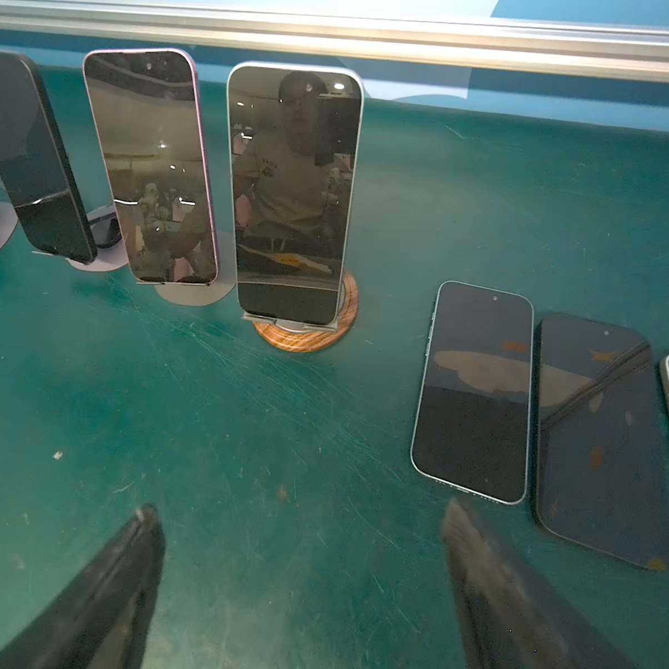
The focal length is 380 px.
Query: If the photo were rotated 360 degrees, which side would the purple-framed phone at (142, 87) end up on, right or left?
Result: left
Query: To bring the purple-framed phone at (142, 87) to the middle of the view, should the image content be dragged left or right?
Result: right
